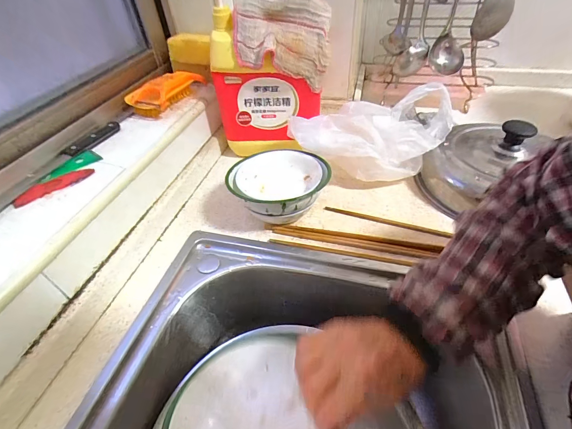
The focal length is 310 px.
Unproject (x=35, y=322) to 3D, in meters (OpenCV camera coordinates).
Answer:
(-0.280, 0.121, 0.341)

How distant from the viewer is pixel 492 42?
69.9cm

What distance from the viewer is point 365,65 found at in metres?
0.938

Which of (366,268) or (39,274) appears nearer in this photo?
(39,274)

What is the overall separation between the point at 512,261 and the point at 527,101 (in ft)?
2.519

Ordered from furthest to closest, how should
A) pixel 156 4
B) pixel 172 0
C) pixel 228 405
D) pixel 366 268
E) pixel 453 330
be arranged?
pixel 172 0, pixel 156 4, pixel 366 268, pixel 228 405, pixel 453 330

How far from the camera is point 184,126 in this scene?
21.65 inches

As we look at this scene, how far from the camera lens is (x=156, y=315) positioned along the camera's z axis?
15.92 inches

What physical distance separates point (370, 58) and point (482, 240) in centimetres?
81.9

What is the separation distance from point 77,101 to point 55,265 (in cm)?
29.3

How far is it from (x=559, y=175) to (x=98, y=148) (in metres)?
0.567

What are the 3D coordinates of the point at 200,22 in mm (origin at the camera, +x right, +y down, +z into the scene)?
(-201, -451, 717)

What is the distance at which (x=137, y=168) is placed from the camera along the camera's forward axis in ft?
1.526

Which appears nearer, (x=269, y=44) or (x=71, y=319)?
(x=71, y=319)

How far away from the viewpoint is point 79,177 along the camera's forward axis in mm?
421

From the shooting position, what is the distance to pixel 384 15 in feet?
2.968

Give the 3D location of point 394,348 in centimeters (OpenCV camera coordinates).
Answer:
(9.1, 11.2, 25.5)

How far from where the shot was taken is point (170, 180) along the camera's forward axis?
1.786 ft

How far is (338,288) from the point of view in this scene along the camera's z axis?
449 millimetres

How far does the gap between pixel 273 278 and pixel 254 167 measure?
197 millimetres

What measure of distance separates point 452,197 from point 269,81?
1.208 feet

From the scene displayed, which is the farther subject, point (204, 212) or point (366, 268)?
point (204, 212)

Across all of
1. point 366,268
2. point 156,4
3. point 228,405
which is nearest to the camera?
point 228,405
